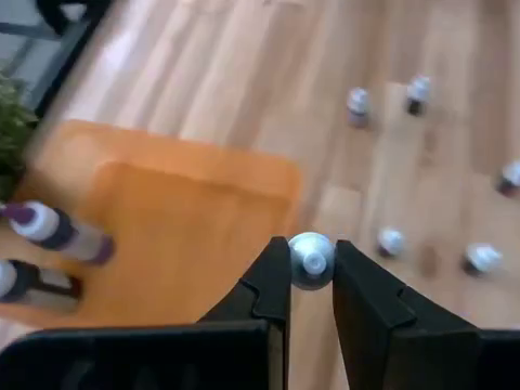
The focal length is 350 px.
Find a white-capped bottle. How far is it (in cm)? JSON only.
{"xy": [41, 223], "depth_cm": 27.2}
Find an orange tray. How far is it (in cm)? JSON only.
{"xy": [191, 200], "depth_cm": 37.1}
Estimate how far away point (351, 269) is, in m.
0.09
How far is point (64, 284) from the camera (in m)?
0.32
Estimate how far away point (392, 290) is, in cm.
7.3
